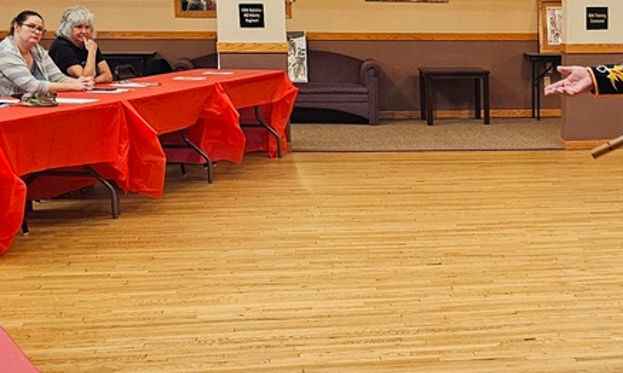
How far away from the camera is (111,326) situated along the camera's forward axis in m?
4.61

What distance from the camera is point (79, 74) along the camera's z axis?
8.18 m

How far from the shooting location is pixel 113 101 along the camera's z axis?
6957mm

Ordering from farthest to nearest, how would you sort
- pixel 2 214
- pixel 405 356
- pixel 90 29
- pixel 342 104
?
1. pixel 342 104
2. pixel 90 29
3. pixel 2 214
4. pixel 405 356

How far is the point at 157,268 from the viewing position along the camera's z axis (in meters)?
5.63

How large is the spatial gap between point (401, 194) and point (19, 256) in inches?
116

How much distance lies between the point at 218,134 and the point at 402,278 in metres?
3.71

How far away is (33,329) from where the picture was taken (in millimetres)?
4580

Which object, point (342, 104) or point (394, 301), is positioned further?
point (342, 104)

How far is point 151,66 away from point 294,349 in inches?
332

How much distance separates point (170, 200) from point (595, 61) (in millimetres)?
4841

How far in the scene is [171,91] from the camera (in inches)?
303

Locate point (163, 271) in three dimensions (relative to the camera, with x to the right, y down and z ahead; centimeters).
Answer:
(-74, 43, 557)

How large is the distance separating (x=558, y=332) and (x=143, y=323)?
1705mm

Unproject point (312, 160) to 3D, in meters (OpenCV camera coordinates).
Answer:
(0.01, -0.23, 9.75)

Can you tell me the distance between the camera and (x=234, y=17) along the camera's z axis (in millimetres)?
10115

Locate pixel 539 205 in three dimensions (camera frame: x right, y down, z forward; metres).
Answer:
(1.51, 0.13, 7.29)

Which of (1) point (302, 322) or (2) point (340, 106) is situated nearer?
(1) point (302, 322)

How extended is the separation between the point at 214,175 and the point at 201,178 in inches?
4.4

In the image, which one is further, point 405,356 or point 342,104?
point 342,104

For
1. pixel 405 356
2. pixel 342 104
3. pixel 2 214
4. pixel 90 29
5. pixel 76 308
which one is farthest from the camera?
pixel 342 104

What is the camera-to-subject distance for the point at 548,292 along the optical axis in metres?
4.99

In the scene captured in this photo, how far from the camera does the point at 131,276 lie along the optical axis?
5.46 meters
